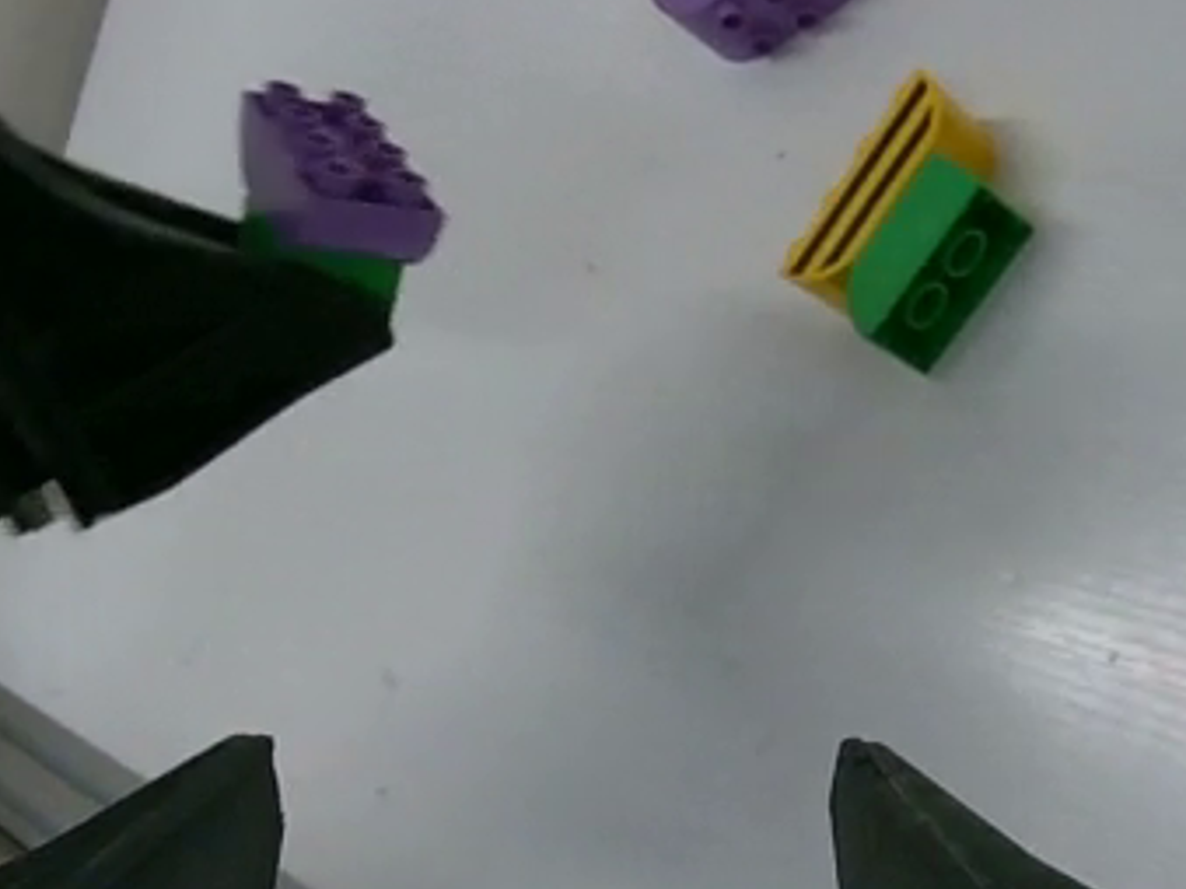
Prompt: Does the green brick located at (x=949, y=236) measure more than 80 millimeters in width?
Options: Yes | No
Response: No

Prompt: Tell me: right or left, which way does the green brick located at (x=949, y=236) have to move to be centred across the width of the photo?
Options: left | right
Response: left

